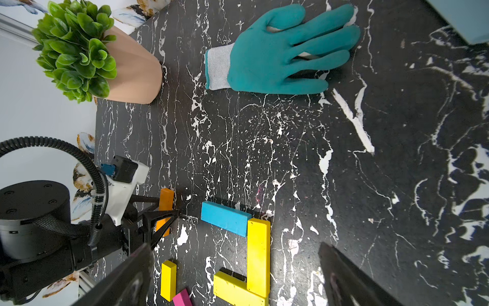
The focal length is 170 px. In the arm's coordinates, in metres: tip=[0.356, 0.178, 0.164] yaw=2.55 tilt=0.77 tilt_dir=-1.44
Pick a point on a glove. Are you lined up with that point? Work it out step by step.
Glove: pixel (277, 52)
Spot straight below the gripper: (302, 206)
Offset right in the image ≈ -0.019 m
Offset up in the image ≈ 0.188 m
Image right, in the arm's axes = (cos(yaw), sin(yaw)) = (cos(2.55), sin(2.55)) = (-0.830, 0.558)
Image up, in the arm's axes = (-sin(yaw), cos(yaw)) = (-0.558, -0.830)
Move = offset right * image right + offset up * image up = -0.019 * (-0.830, 0.558) + 0.188 * (-0.558, -0.830) = (-0.089, -0.167) m
Target = tip + move = (0.356, 0.178) + (-0.089, -0.167) = (0.267, 0.011) m
Distance to move = sqrt((-0.089)^2 + (-0.167)^2) = 0.189 m
Lined up (within 0.02 m)? 0.189 >= 0.02, so no
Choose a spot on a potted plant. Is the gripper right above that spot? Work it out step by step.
Potted plant: pixel (79, 50)
Spot straight below the gripper: (302, 206)
Offset right in the image ≈ -0.281 m
Offset up in the image ≈ 0.211 m
Image right, in the arm's axes = (cos(yaw), sin(yaw)) = (cos(2.55), sin(2.55)) = (-0.830, 0.558)
Image up, in the arm's axes = (-sin(yaw), cos(yaw)) = (-0.558, -0.830)
Move = offset right * image right + offset up * image up = -0.281 * (-0.830, 0.558) + 0.211 * (-0.558, -0.830) = (0.115, -0.332) m
Target = tip + move = (0.356, 0.178) + (0.115, -0.332) = (0.471, -0.154) m
Distance to move = sqrt(0.115^2 + (-0.332)^2) = 0.351 m
Lined up (within 0.02 m)? 0.351 >= 0.02, so no
